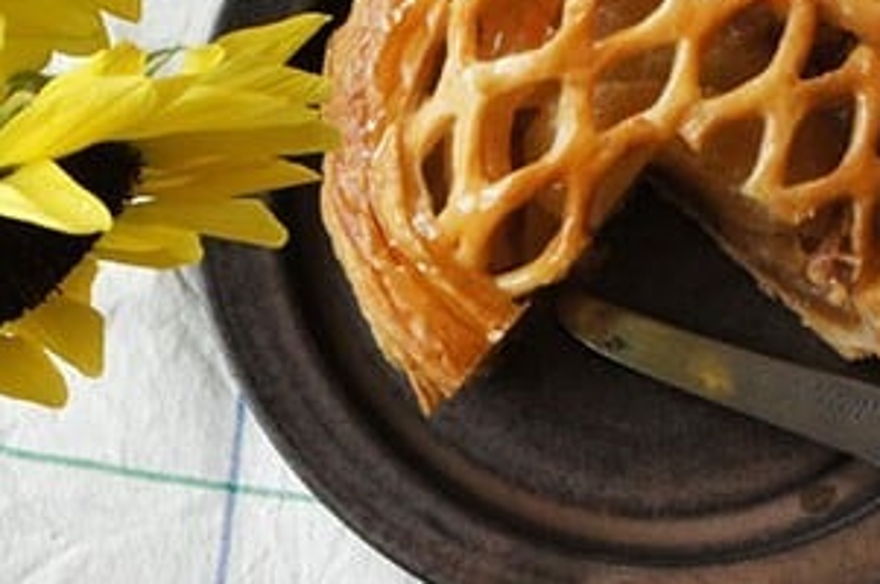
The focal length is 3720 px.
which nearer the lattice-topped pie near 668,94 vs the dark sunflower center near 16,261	The dark sunflower center
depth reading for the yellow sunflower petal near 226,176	80.4 centimetres
